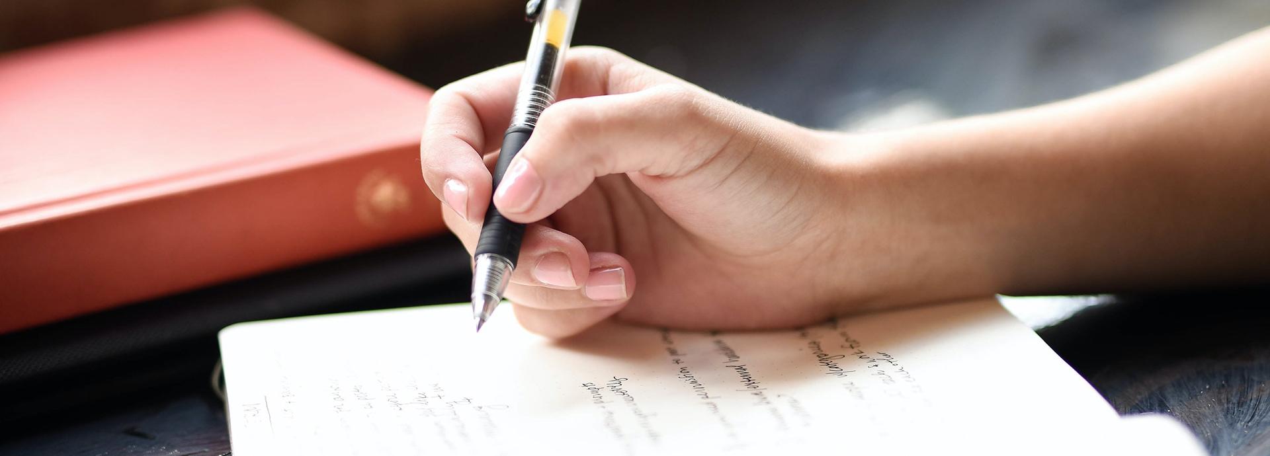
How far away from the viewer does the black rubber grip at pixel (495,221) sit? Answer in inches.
Estimated at 14.4 in.
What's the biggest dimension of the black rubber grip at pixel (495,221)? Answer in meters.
Somewhere around 0.036 m.
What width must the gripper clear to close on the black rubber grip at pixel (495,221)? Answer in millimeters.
About 11 mm.
